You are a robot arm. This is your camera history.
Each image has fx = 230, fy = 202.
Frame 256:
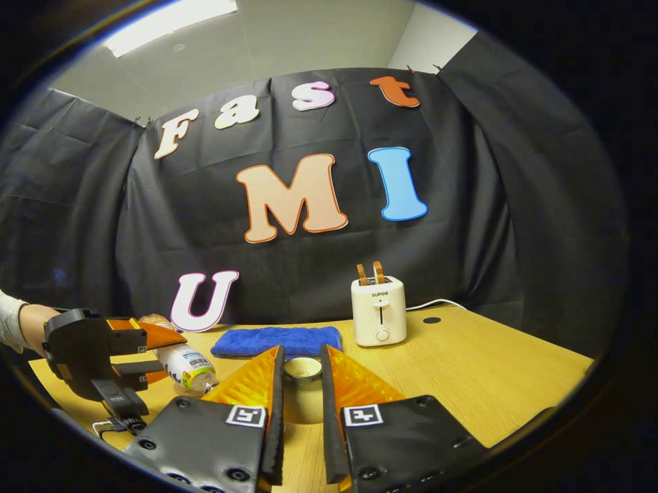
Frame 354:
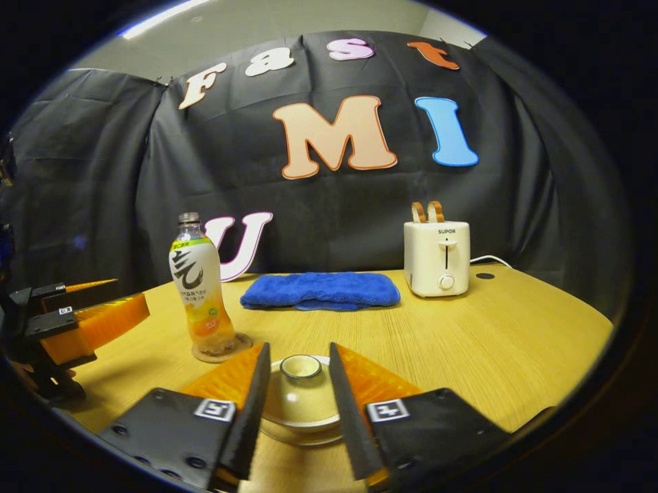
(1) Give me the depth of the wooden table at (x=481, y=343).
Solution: 225 mm
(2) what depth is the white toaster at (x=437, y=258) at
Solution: 401 mm
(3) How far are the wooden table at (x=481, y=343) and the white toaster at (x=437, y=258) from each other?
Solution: 214 mm
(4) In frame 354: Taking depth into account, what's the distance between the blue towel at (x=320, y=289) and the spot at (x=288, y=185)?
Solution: 449 mm
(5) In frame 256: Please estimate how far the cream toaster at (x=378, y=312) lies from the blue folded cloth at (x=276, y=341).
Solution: 270 mm
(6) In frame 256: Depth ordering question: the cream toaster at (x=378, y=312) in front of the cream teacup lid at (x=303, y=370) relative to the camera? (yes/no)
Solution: no
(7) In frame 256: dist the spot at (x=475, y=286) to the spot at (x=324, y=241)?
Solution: 590 mm
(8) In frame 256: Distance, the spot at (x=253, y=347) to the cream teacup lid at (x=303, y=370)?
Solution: 428 mm
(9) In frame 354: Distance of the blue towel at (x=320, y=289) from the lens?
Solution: 432 mm
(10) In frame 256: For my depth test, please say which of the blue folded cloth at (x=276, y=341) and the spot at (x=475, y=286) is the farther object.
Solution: the spot at (x=475, y=286)
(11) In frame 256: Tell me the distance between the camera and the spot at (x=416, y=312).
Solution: 687 mm
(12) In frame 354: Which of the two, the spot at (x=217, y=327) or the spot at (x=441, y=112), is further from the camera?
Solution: the spot at (x=441, y=112)
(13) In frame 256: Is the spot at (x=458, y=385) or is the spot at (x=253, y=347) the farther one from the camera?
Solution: the spot at (x=253, y=347)
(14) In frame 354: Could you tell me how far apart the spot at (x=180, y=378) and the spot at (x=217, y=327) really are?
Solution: 100 mm
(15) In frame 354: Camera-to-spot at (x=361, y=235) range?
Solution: 700 mm
